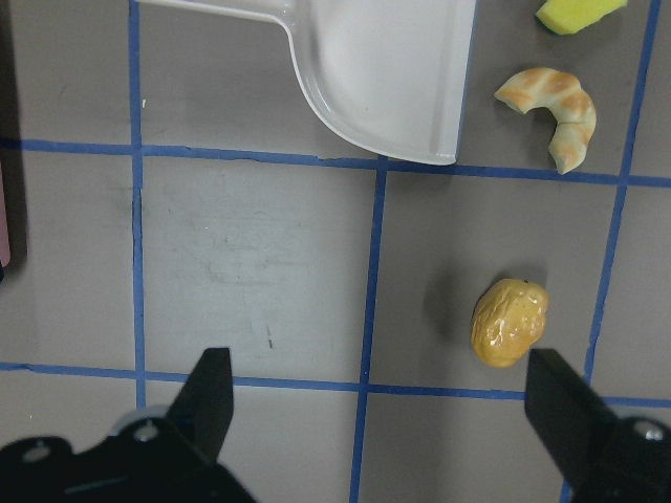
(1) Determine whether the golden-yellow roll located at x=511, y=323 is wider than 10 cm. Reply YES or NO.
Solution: NO
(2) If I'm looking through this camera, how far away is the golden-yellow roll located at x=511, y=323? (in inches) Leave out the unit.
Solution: 18.0
